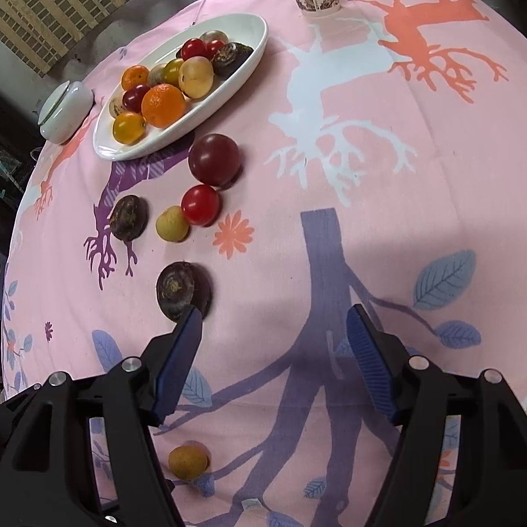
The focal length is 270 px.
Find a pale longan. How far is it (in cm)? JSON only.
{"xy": [172, 223], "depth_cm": 19.6}
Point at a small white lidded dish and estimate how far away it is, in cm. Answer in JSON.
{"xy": [64, 112], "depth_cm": 36.1}
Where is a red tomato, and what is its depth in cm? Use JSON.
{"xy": [200, 204], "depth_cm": 18.9}
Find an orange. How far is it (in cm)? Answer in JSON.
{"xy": [162, 105], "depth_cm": 22.4}
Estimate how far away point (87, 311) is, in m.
0.230
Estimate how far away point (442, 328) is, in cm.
12.6
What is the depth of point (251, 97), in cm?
23.6
